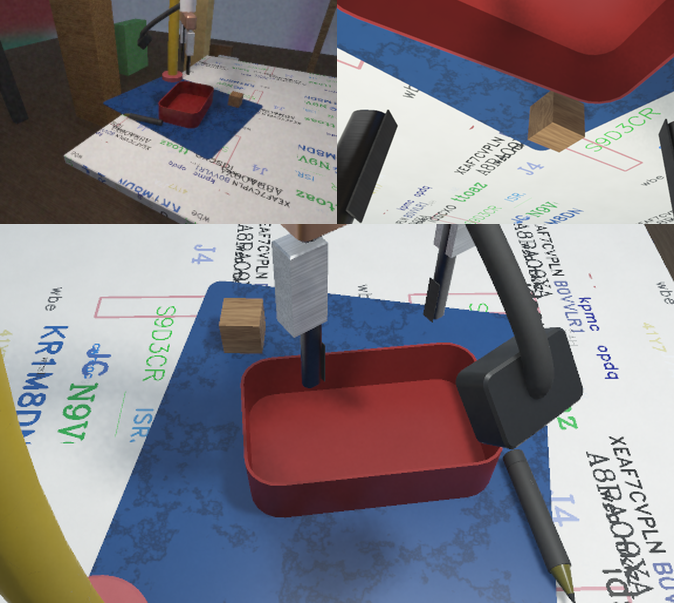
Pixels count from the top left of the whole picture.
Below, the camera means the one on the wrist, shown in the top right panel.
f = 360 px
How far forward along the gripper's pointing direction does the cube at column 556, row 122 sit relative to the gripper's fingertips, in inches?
4.2 in
